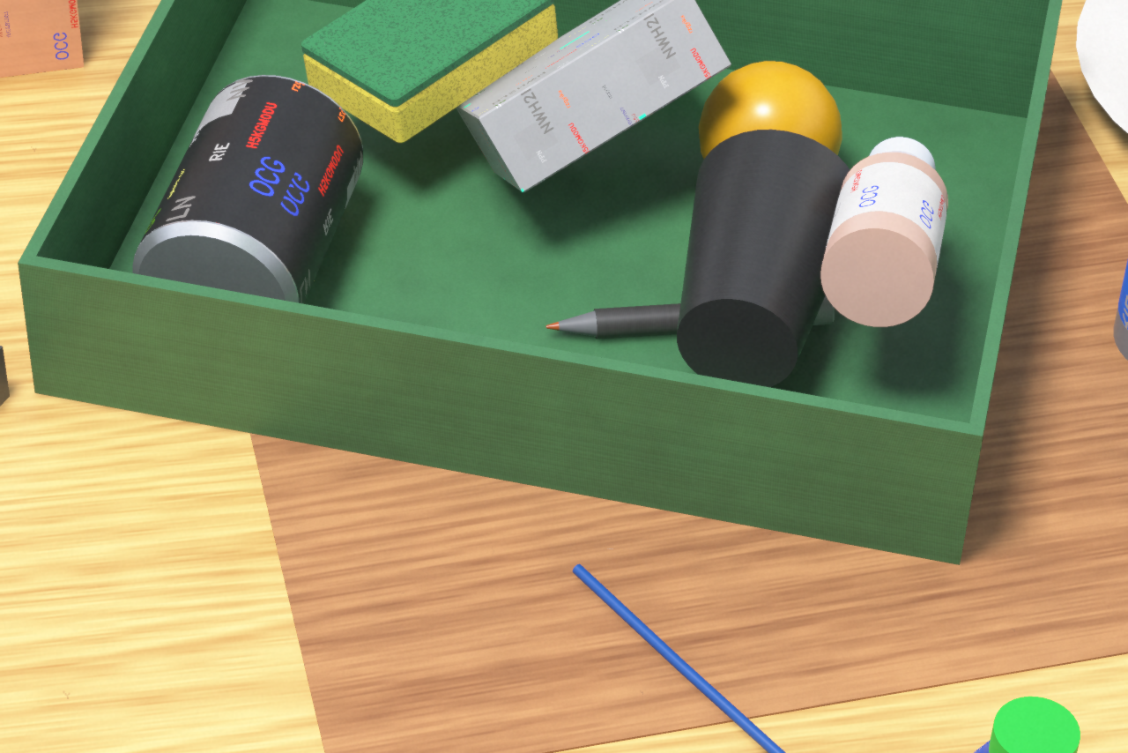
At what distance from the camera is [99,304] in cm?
124.2

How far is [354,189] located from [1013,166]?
310 millimetres

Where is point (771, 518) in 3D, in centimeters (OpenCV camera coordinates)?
(8.6, 5.9, 123.7)

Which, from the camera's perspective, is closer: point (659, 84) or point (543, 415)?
point (543, 415)

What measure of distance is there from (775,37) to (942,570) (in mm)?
325

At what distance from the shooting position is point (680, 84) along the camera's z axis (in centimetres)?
131.7

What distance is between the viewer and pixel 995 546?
1.239 meters

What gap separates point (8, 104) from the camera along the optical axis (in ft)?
4.691

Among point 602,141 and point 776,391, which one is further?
point 602,141

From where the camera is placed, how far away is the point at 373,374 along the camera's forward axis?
123.3 cm

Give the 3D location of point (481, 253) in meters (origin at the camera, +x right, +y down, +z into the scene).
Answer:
(-0.037, -0.056, 1.356)

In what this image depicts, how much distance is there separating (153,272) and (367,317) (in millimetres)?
113

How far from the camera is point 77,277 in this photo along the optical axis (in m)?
1.234

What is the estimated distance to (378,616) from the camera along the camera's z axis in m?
1.202

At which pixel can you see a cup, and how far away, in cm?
(757, 255), 125.8 cm

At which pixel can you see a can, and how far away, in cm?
(256, 192), 127.2 cm

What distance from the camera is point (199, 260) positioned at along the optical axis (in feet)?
4.149

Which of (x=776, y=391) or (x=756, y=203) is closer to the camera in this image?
(x=776, y=391)

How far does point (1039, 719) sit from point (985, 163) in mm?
435
